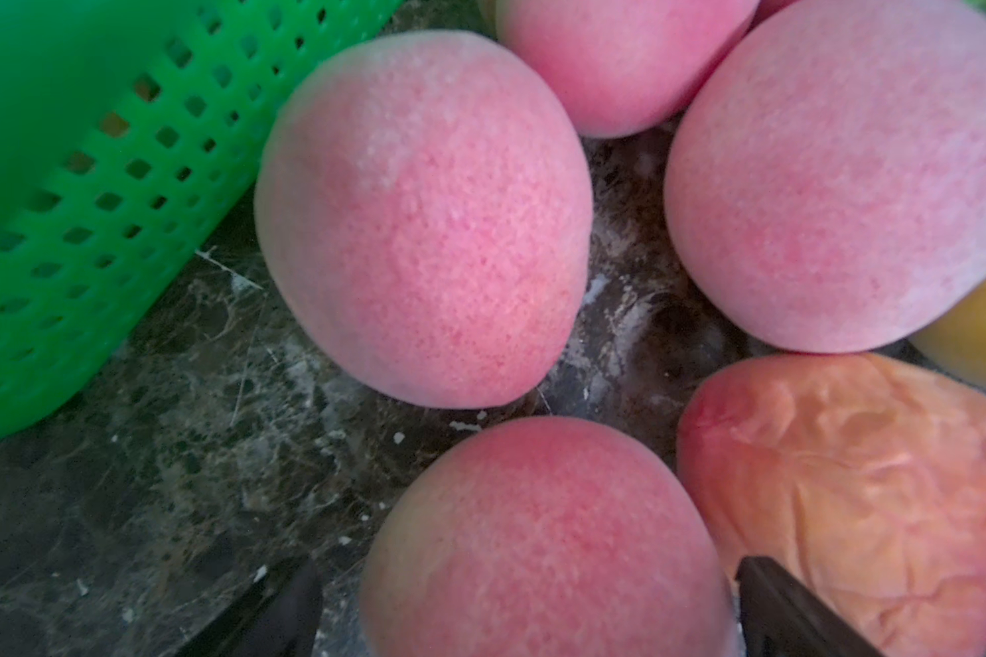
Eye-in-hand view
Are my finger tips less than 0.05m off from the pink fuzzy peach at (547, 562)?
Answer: Yes
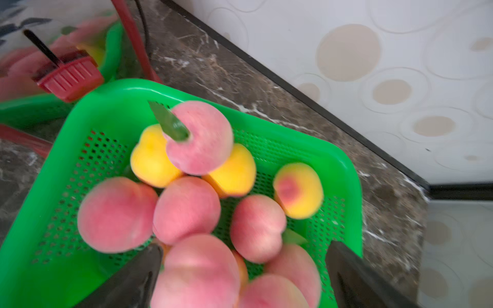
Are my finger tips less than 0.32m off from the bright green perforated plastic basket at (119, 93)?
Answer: Yes
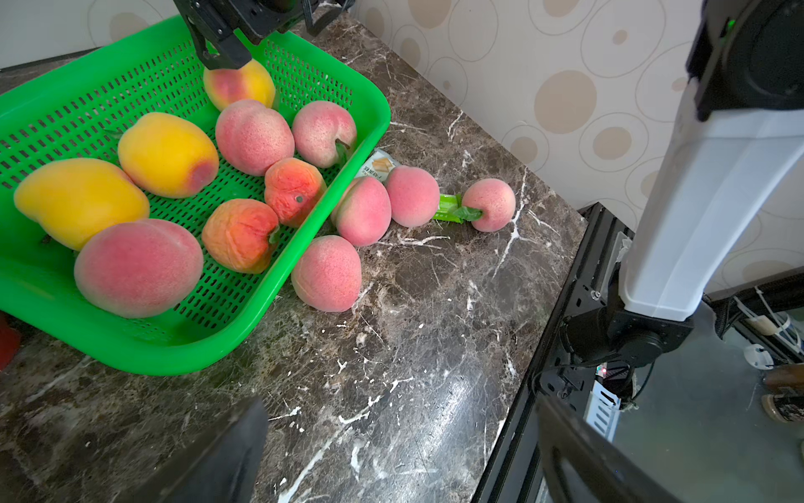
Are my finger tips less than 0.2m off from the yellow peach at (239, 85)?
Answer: No
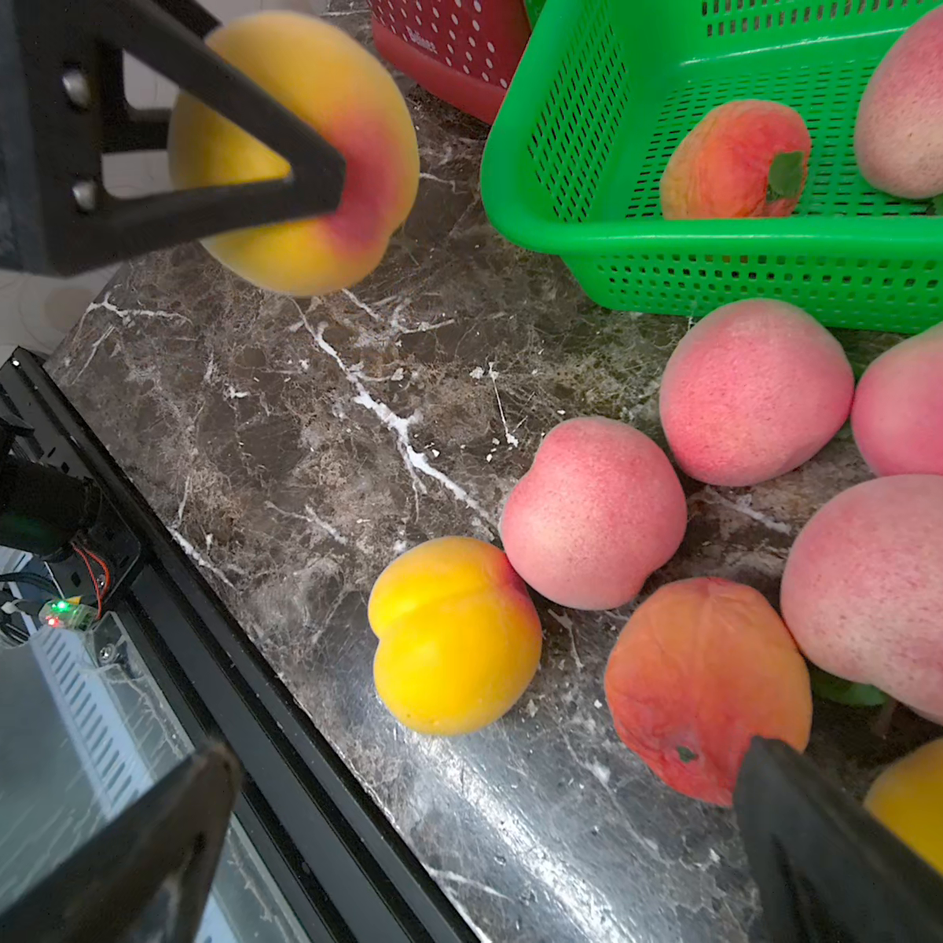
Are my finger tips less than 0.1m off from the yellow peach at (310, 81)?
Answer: No
